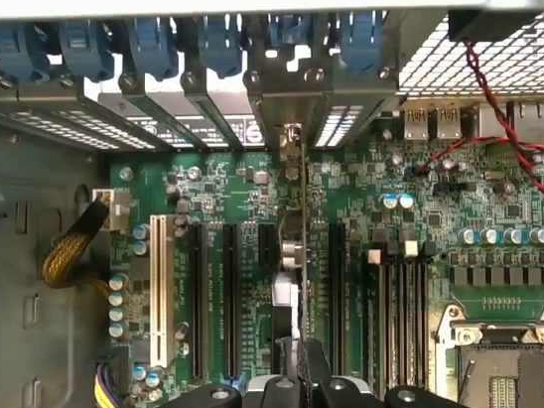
Q1. Please report the distance between the lens and pixel (x=481, y=375). Roughly is fine.
A1. About 22 centimetres

Q2. does pixel (x=3, y=11) sit further than 4.6 centimetres away from the lens
Write 1 for yes and 0 for no.
A2. 1

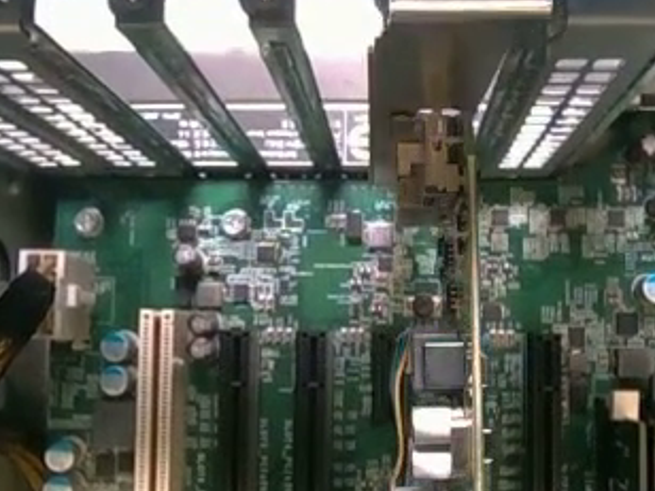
Q3. Please report the distance between the lens and pixel (x=524, y=398). Roughly is fine.
A3. About 22 centimetres

Q4. does pixel (x=128, y=411) sit further than 50 centimetres away from the lens
Write 1 for yes and 0 for no.
A4. 0

